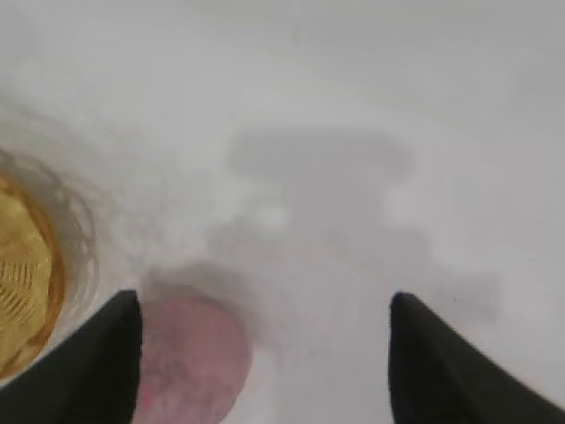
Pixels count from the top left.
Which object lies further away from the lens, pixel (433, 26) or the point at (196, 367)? Pixel (433, 26), by depth.
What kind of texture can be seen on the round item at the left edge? It has fine ridges or lines running across its surface.
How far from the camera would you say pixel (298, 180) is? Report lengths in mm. About 270 mm from the camera.
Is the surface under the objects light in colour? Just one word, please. Yes
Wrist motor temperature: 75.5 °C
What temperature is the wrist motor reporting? The wrist motor is reporting 75.5 °C.
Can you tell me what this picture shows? A blurry view of a pale surface with a rounded pink object and a partly visible yellow-gold round item on the left, with dark gripper fingers at the bottom.
